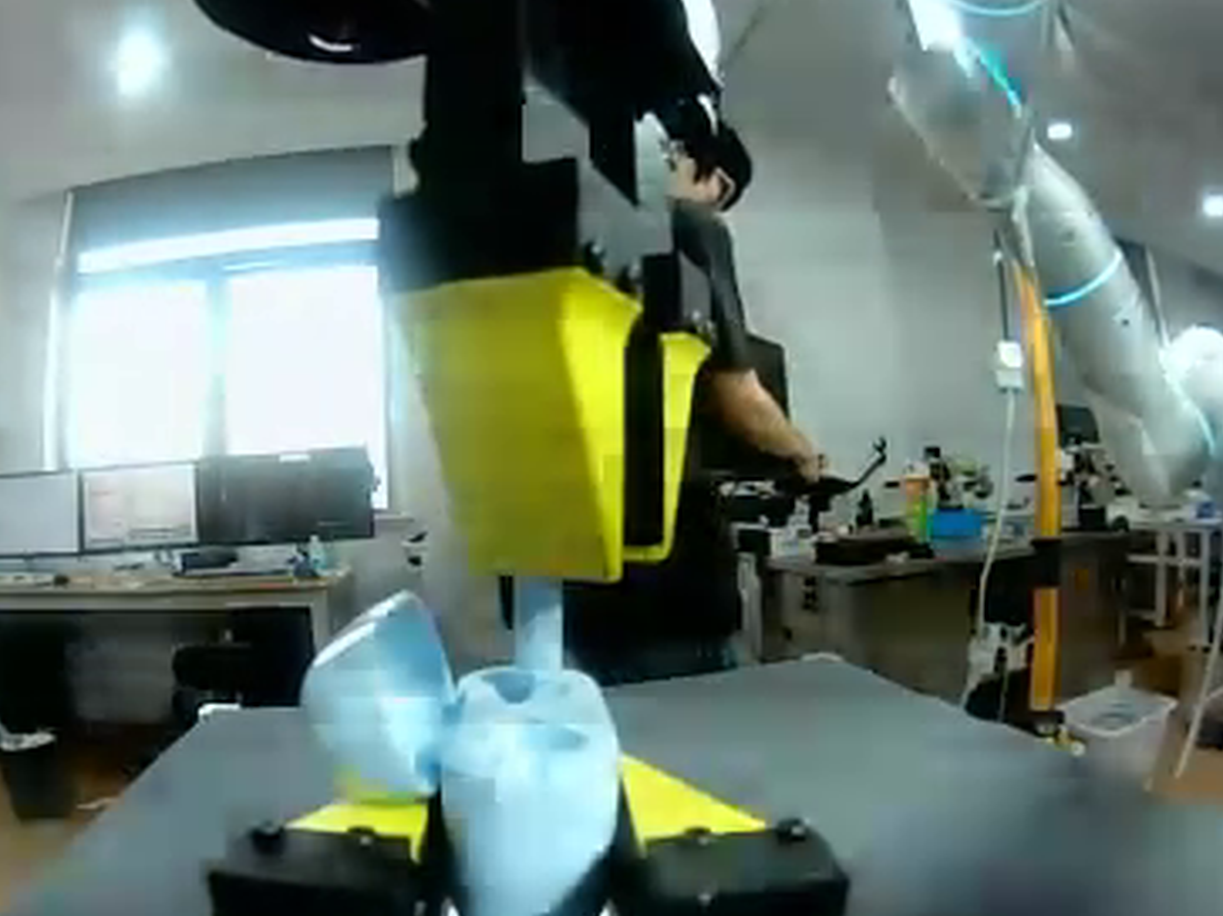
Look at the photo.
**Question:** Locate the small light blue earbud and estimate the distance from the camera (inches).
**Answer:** (530, 634), 4 inches

